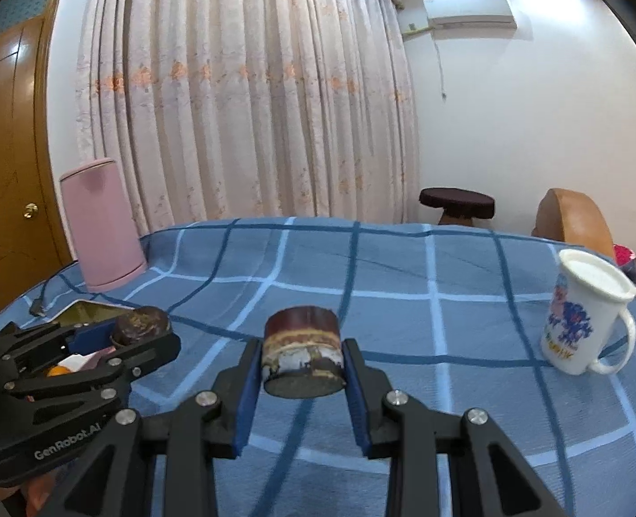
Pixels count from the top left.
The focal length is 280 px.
Prompt: Tell which is farther away: the point at column 350, row 317 or the point at column 482, row 122. Answer in a sentence.
Response: The point at column 482, row 122 is deeper.

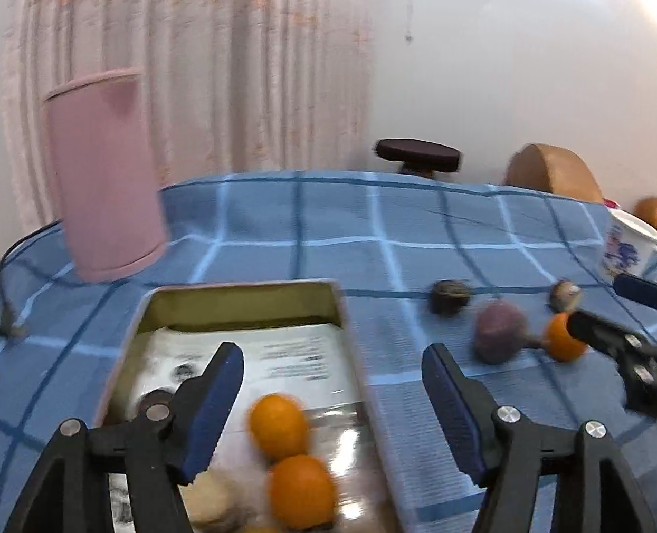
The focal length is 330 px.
Prompt: Tell which is farther away: the point at column 362, row 191 or the point at column 205, row 409. Answer in a sentence.
Response: The point at column 362, row 191 is deeper.

